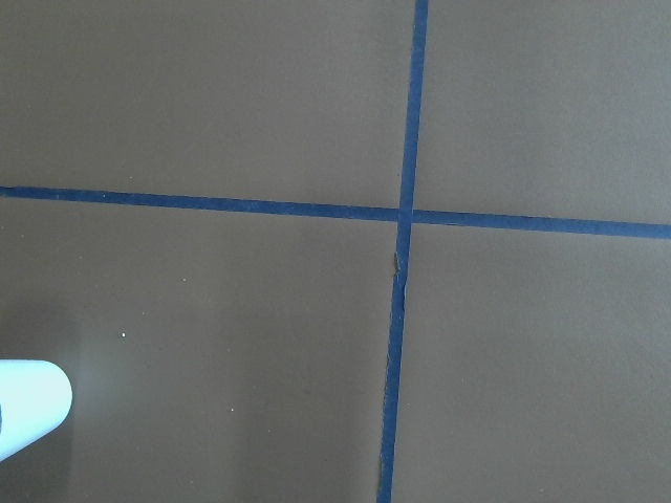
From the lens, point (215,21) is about 40.2 cm away.
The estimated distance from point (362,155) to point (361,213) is 4.5 cm.
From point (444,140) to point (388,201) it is 6.3 cm.
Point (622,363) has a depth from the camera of 34.5 cm.
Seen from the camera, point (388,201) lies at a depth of 37.3 cm.
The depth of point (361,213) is 37.4 cm.
